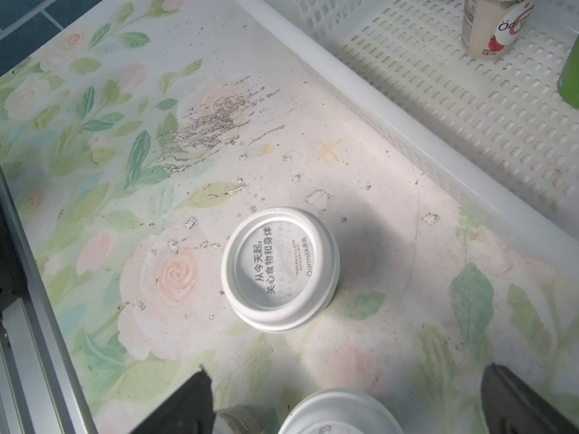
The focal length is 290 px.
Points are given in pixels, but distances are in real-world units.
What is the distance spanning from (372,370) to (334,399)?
0.072 meters

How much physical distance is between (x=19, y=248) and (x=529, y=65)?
1.774 ft

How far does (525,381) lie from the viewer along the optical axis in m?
0.168

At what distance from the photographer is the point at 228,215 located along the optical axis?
0.947 feet

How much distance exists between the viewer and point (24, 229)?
14.57 inches

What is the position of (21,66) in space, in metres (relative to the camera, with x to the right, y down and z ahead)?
(-0.375, -0.201, 0.491)

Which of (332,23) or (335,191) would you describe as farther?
(332,23)

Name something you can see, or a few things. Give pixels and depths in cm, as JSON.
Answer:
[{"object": "tan yogurt", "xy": [493, 16], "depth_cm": 20.0}]

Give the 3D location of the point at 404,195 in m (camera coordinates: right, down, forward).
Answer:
(0.101, -0.017, 0.236)

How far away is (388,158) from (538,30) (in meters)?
0.190

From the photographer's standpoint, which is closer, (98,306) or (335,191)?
(335,191)

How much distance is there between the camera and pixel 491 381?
78mm

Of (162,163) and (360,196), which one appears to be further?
(162,163)

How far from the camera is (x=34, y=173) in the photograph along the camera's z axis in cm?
39.7

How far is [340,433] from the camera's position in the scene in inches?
5.34

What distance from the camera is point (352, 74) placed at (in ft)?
0.543

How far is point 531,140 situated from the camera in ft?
0.695

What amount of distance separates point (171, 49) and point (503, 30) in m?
0.379
